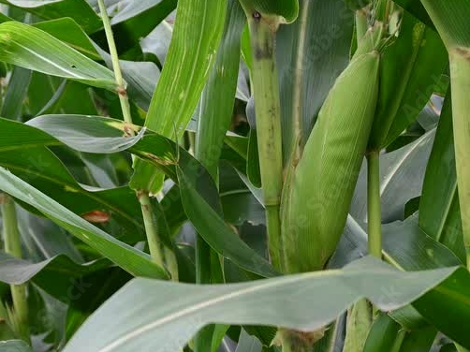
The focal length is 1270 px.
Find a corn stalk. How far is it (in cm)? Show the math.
Pixel: (268, 127)
Opposite edges: (260, 13), (279, 268)
Span in the image = sqrt((279 - 260)^2 + (268 - 13)^2) = 256 px
True span ≈ 26.1 cm
Distance from the camera = focal length * true span / span in the image = 1270 * 26.1 / 256 = 129.5 cm
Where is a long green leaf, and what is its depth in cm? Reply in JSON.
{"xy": [186, 53], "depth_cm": 133.6}
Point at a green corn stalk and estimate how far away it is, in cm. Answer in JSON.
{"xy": [143, 198], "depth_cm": 142.0}
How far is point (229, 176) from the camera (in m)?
1.72
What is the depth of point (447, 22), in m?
1.27
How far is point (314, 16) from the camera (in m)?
1.42
